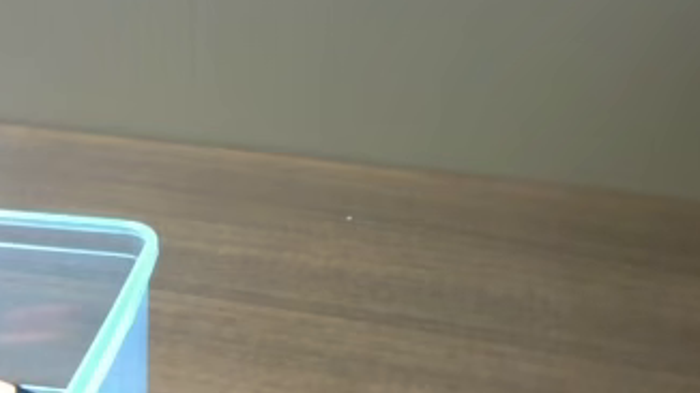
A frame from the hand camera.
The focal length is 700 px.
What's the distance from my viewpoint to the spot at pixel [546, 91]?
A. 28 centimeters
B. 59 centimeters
B
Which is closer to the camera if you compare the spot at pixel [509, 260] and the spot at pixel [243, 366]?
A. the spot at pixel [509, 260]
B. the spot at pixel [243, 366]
B
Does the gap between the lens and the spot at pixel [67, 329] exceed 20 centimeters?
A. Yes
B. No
A
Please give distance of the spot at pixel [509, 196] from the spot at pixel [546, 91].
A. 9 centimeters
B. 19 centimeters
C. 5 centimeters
A
